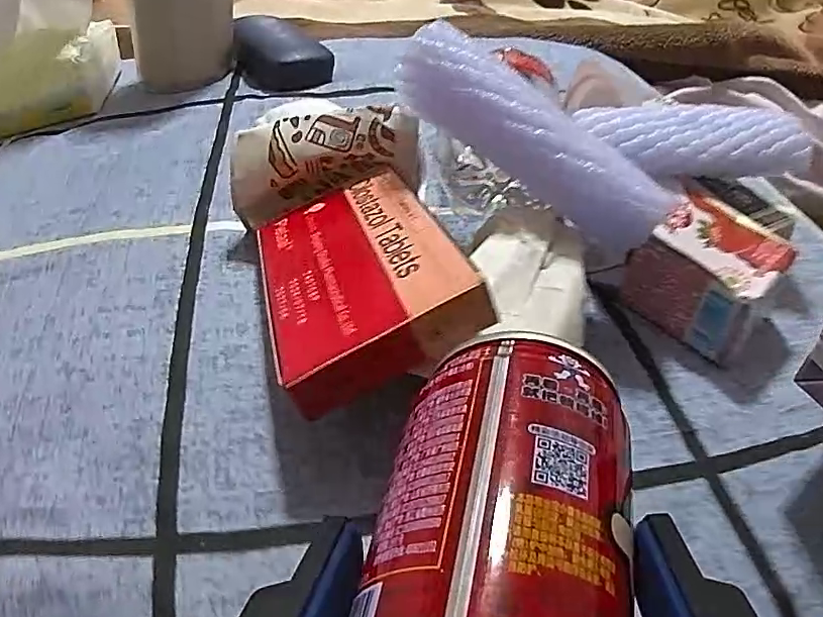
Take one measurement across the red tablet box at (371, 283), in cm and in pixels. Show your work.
Physical size ≈ 6.0 cm
Endpoints: (268, 328), (458, 246)
Size in pixels = √((458 − 268)² + (328 − 246)²) = 207 px
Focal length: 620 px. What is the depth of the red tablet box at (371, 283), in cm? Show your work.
Distance from the camera = focal length × physical size ÷ size in pixels = 620 × 6.0 ÷ 207 = 18.0 cm
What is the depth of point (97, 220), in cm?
24.5
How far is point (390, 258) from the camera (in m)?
0.18
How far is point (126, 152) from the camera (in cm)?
29.6
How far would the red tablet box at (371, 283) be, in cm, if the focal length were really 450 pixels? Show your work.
Distance from the camera = focal length × physical size ÷ size in pixels = 450 × 6.0 ÷ 207 = 13.0 cm
